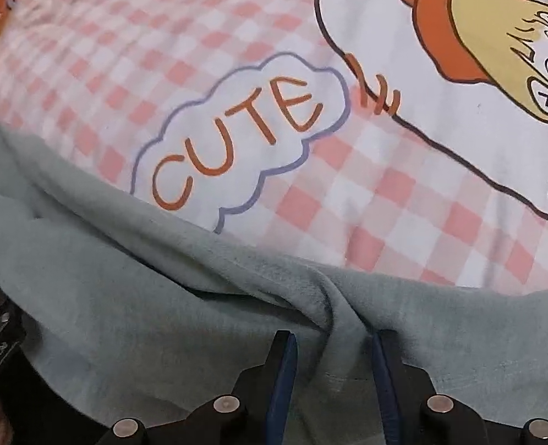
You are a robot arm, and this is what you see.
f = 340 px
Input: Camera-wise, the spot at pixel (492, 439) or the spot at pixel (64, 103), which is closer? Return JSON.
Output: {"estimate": "spot at pixel (492, 439)"}
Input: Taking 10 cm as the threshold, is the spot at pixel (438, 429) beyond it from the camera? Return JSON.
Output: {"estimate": false}
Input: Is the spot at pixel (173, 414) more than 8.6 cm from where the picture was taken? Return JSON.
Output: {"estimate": true}
